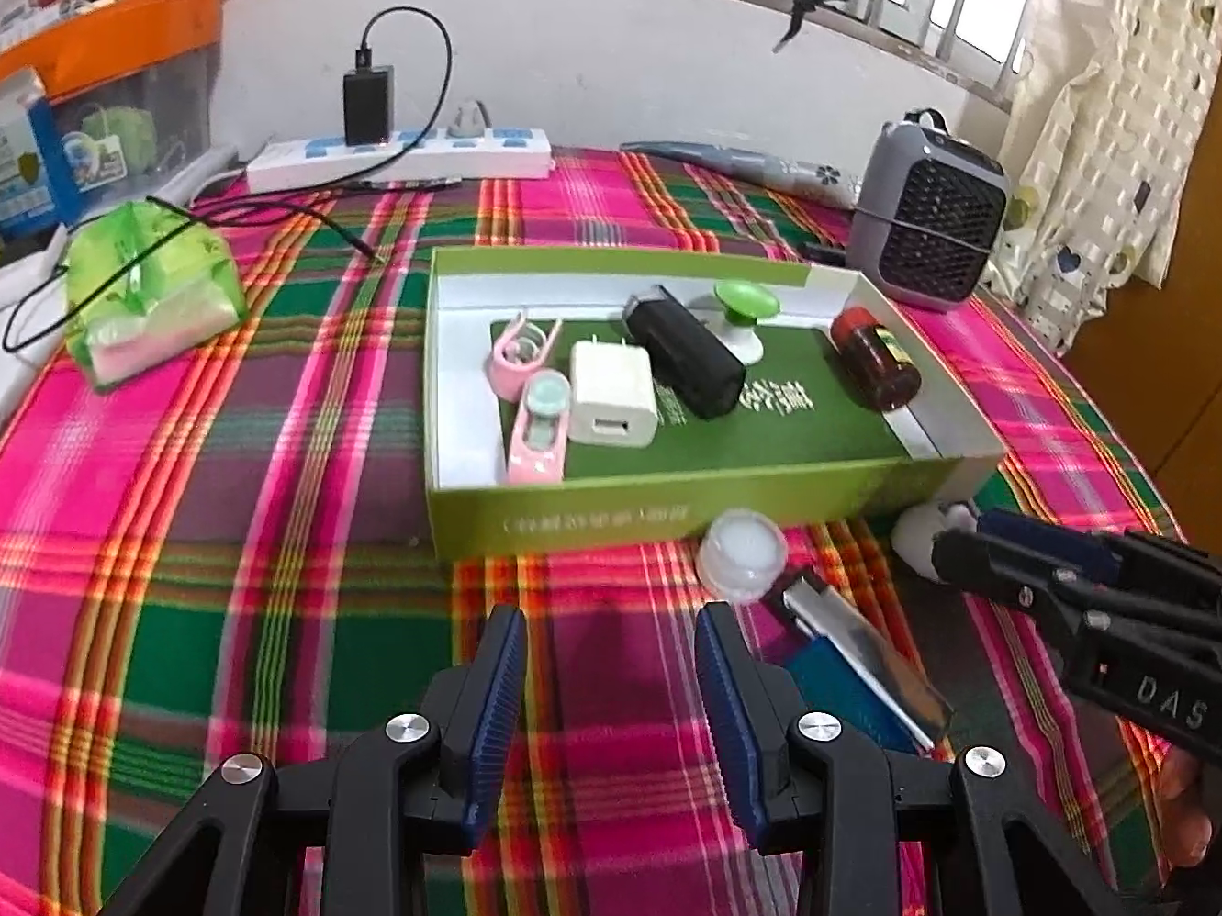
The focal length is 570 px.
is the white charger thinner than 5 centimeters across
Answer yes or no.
yes
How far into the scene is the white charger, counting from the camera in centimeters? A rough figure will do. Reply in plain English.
It's about 20 centimeters away.
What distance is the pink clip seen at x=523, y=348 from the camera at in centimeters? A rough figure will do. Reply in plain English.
23 centimeters, roughly.
